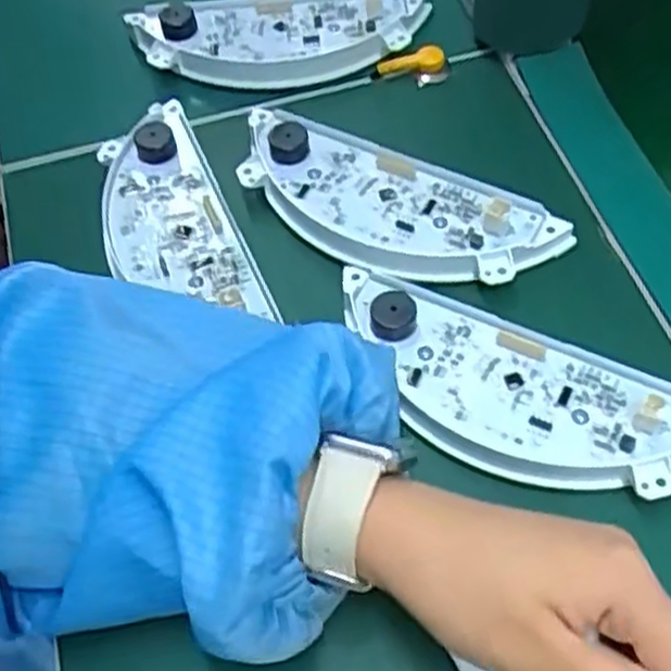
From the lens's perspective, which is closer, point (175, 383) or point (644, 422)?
point (175, 383)

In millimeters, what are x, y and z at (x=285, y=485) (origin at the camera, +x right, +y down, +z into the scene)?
(-17, 50, 287)

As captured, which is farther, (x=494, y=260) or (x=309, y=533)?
(x=494, y=260)

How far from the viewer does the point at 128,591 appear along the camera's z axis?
0.317m

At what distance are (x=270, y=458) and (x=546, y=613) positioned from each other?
0.098 meters

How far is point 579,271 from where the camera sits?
43.4 cm

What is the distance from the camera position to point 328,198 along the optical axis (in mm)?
442

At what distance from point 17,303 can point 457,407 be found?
0.188 meters

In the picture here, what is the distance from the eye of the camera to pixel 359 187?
1.462 feet

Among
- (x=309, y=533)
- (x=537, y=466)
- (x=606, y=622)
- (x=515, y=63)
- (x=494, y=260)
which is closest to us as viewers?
(x=606, y=622)

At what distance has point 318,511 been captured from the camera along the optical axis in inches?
11.82

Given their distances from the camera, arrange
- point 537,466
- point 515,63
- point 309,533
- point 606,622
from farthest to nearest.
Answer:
1. point 515,63
2. point 537,466
3. point 309,533
4. point 606,622

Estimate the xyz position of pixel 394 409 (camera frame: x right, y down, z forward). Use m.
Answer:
(0.025, 0.031, 0.359)

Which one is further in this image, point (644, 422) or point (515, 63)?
point (515, 63)

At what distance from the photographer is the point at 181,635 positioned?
333mm

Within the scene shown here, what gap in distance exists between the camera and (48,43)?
0.798 meters

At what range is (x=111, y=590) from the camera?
1.041ft

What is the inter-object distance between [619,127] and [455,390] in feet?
0.654

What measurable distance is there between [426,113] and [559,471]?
263 millimetres

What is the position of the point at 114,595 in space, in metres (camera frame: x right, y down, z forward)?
(-0.082, 0.097, 0.319)

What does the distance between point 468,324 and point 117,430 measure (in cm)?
16.8

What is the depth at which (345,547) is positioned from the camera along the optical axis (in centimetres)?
29.6

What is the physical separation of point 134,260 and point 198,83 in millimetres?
147
